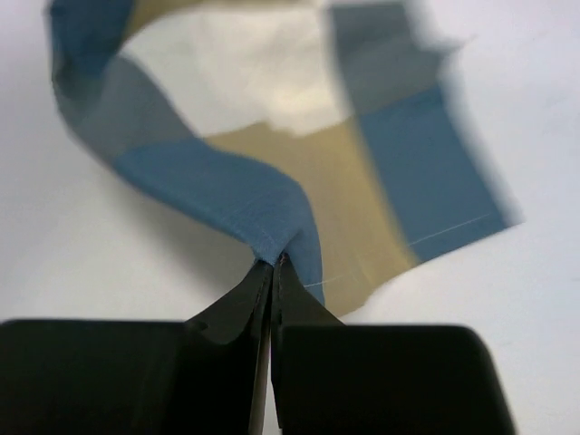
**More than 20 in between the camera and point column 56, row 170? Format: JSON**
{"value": false}

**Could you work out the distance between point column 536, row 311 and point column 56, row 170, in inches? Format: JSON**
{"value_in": 19.8}

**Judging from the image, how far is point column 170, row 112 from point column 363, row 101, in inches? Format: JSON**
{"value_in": 8.1}

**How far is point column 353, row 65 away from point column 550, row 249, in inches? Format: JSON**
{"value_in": 10.9}

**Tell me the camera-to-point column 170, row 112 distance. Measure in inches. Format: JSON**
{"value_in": 14.9}

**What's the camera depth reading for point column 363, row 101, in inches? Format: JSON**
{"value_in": 14.8}

